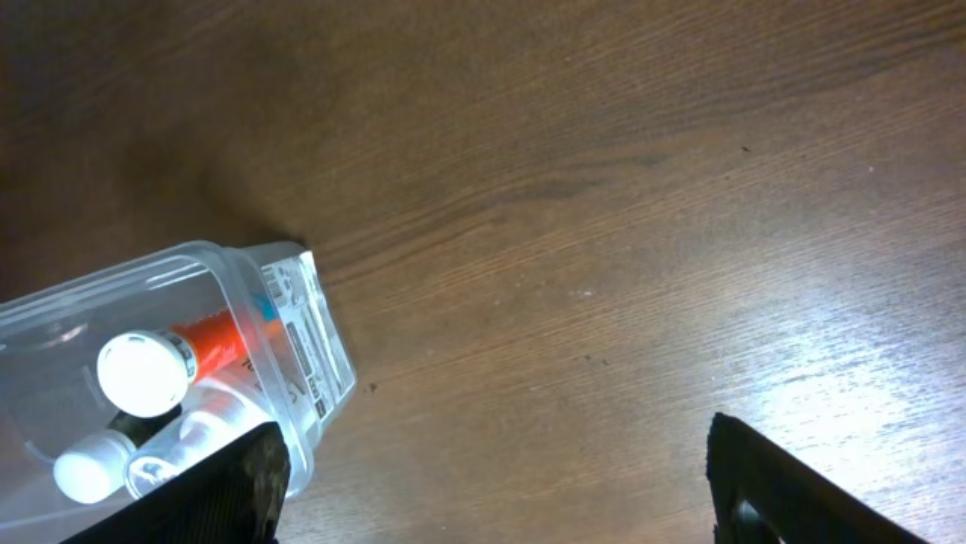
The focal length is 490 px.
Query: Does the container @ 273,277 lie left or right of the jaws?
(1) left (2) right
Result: 1
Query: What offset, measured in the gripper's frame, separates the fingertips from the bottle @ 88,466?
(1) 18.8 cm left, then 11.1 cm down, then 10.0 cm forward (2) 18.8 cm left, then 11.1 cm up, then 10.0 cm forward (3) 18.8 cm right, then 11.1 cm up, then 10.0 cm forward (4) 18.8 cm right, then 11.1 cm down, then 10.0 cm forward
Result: 1
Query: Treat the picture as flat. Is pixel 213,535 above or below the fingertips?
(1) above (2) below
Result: 2
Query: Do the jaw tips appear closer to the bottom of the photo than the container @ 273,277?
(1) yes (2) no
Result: 1
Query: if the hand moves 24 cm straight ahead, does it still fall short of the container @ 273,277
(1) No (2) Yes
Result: 1
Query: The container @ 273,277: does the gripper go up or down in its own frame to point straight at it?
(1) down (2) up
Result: 1
